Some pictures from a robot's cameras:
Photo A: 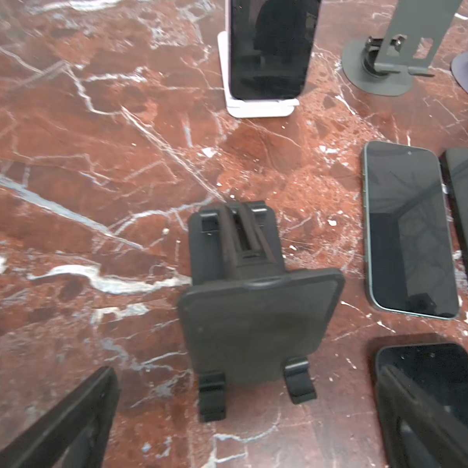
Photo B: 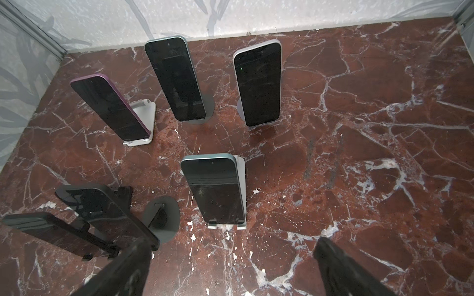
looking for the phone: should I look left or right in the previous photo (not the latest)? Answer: Right
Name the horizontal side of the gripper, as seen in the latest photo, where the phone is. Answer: Left
